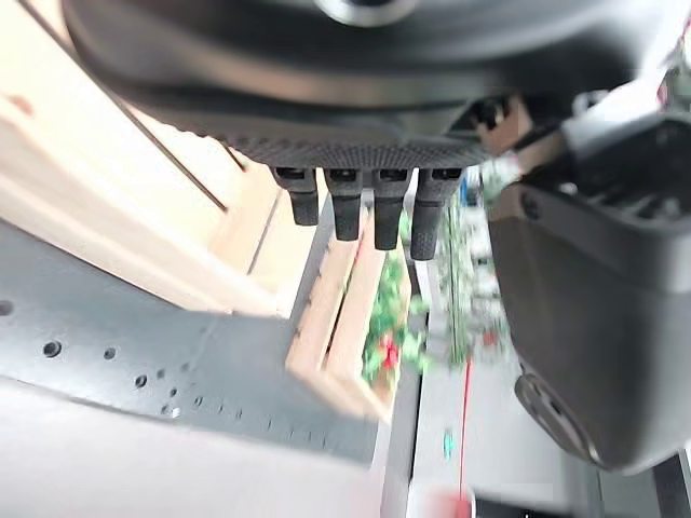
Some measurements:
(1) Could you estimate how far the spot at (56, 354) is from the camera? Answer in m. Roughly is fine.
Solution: 0.26 m
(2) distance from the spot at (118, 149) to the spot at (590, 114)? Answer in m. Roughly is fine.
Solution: 0.34 m
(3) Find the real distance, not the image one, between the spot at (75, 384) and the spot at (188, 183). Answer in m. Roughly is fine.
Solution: 0.21 m
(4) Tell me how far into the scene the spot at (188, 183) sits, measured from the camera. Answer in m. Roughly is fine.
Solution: 0.35 m
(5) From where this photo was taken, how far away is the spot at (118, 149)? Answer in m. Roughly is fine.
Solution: 0.28 m
